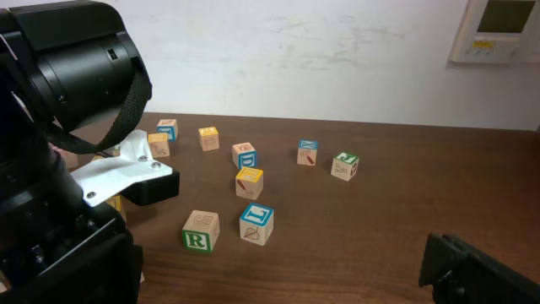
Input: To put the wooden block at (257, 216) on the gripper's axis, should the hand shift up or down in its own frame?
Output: down
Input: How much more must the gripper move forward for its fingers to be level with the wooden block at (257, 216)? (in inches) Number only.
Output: 6.9
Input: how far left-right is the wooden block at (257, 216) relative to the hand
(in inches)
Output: left: 0.5
